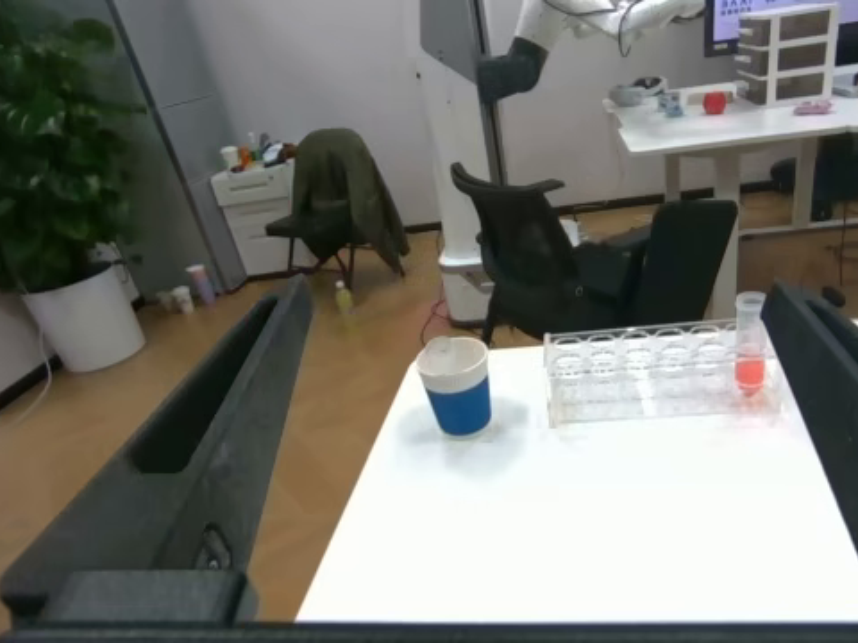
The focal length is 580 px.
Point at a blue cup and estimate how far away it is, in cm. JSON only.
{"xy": [453, 358], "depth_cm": 62.6}
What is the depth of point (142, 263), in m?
3.12
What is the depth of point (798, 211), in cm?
273.6
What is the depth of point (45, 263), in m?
2.33
